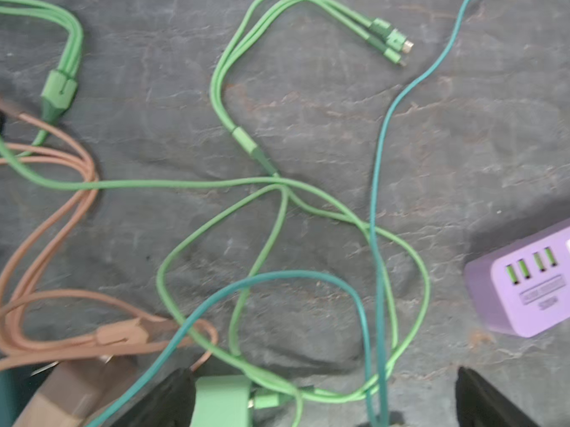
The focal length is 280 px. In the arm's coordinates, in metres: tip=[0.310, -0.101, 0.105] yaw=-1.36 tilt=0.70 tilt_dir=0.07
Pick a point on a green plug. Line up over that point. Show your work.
Green plug: at (221, 418)
Going straight down, the gripper lands at: (304, 334)
Offset right in the image: about -0.047 m
Offset up in the image: about -0.037 m
Image right, in the arm's axes = (cos(yaw), sin(yaw)) = (cos(-1.36), sin(-1.36)) = (0.209, -0.978)
Image up, in the arm's axes = (-sin(yaw), cos(yaw)) = (0.978, 0.209)
Move = offset right * image right + offset up * image up = -0.047 * (0.209, -0.978) + (-0.037) * (0.978, 0.209) = (-0.046, 0.038) m
New position = tip + move = (0.310, -0.101) + (-0.046, 0.038) = (0.264, -0.063) m
Distance to move = sqrt((-0.046)^2 + 0.038^2) = 0.060 m
Lined up before moving (within 0.02 m)? 0.060 >= 0.02, so no
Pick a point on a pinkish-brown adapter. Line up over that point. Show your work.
Pinkish-brown adapter: at (55, 403)
Going straight down, the gripper lands at: (304, 334)
Offset right in the image: about -0.122 m
Offset up in the image: about -0.022 m
Image right, in the arm's axes = (cos(yaw), sin(yaw)) = (cos(-1.36), sin(-1.36)) = (0.209, -0.978)
Image up, in the arm's axes = (-sin(yaw), cos(yaw)) = (0.978, 0.209)
Move = offset right * image right + offset up * image up = -0.122 * (0.209, -0.978) + (-0.022) * (0.978, 0.209) = (-0.047, 0.115) m
New position = tip + move = (0.310, -0.101) + (-0.047, 0.115) = (0.263, 0.014) m
Distance to move = sqrt((-0.047)^2 + 0.115^2) = 0.124 m
Lined up before moving (within 0.02 m)? 0.124 >= 0.02, so no
